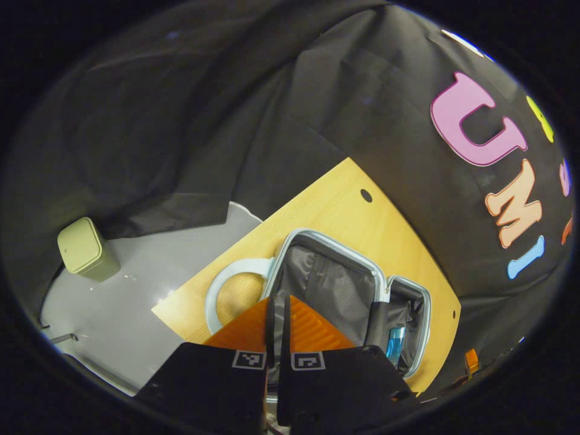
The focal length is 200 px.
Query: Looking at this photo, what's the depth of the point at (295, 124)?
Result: Relative to the camera, the point at (295, 124) sits at a depth of 657 mm.
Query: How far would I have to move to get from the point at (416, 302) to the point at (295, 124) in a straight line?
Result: Taking depth into account, the point at (416, 302) and the point at (295, 124) are 778 mm apart.
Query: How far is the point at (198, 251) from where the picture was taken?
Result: The point at (198, 251) lies at roughly 899 mm from the camera.
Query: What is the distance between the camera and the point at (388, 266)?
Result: The z-distance from the camera to the point at (388, 266) is 458 mm.
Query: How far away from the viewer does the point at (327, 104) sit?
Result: In camera coordinates, the point at (327, 104) has a depth of 547 mm.
